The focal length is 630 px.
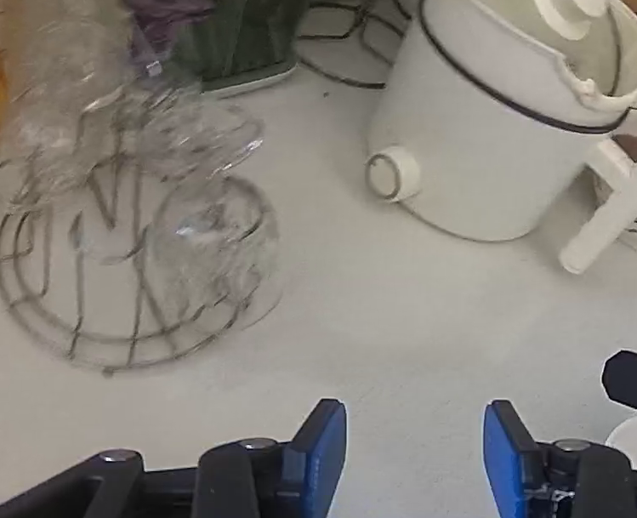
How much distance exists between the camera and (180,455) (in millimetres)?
331

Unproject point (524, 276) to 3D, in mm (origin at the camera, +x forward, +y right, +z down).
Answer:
(477, 158, 14)

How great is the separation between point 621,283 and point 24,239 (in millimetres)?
465

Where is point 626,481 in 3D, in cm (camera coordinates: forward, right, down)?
(8.3, 4.5, 3.3)

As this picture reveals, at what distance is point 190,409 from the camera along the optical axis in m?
0.35

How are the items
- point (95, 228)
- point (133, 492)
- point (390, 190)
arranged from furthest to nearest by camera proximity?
point (390, 190) > point (95, 228) > point (133, 492)

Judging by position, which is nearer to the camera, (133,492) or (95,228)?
(133,492)

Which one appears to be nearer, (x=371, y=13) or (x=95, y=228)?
(x=95, y=228)

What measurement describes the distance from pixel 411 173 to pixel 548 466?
0.36 meters

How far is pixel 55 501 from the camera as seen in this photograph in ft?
0.28

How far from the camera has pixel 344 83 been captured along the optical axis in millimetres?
568

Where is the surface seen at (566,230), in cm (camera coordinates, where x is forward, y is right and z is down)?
(52.5, 21.4, -2.5)

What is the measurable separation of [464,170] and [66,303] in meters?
0.28

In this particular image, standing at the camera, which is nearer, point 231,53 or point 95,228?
point 95,228

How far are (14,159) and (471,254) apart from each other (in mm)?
328

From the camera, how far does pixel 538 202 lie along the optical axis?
0.45 m

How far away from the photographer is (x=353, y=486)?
0.34 m

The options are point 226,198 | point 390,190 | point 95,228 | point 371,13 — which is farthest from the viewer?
point 371,13

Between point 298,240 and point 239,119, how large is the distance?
15.0 centimetres

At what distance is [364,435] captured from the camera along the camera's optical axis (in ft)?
1.20

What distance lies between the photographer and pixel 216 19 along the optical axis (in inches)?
17.50

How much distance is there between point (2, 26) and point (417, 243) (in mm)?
328

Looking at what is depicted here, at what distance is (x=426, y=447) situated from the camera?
0.37 m
